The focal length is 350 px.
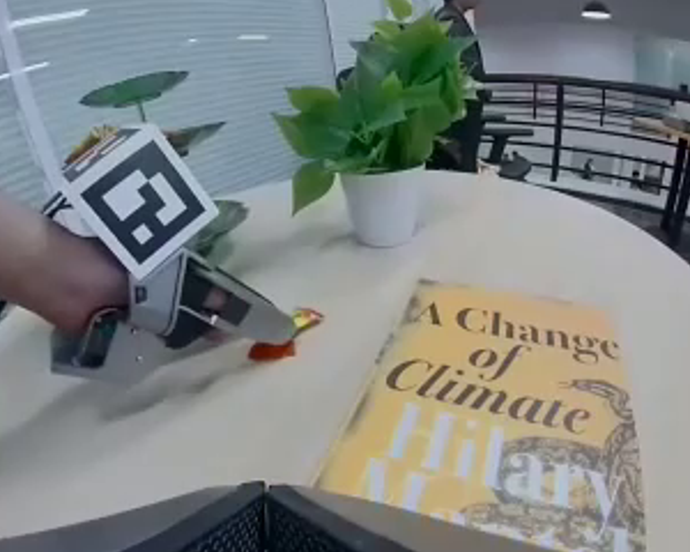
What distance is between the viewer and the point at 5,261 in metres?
0.144

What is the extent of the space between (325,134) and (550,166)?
11.209ft

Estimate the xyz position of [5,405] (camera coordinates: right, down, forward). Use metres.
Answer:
(-0.337, 0.126, 0.230)

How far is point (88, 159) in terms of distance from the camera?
16.5 cm

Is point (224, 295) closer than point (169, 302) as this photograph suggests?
No

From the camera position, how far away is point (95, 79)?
1.982 feet

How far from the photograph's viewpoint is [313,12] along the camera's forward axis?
1145mm

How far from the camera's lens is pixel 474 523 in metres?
0.132

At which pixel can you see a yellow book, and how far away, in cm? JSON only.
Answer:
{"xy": [516, 405], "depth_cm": 18.8}

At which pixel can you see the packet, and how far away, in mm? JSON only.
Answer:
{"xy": [270, 350], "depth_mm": 284}

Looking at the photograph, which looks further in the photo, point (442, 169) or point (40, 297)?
point (442, 169)

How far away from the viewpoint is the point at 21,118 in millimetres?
492

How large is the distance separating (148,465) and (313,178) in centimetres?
40.3

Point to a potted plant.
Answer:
[385, 125]

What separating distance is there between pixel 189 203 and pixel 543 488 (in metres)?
0.238

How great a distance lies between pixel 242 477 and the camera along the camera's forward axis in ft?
0.605

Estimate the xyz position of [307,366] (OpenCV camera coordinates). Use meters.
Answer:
(-0.029, 0.073, 0.273)

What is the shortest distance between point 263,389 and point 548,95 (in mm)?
3760

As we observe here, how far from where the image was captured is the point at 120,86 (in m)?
0.385
